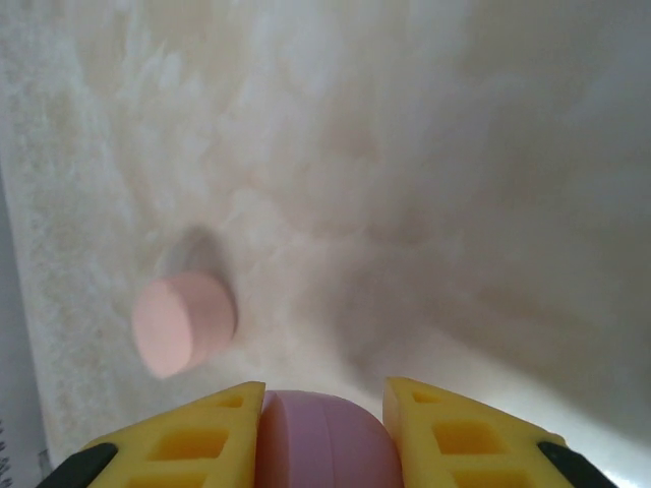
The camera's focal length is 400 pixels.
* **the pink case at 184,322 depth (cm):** 15.6
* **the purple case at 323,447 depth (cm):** 7.0
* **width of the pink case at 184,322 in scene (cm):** 3.8
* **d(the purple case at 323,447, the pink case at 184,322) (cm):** 10.3
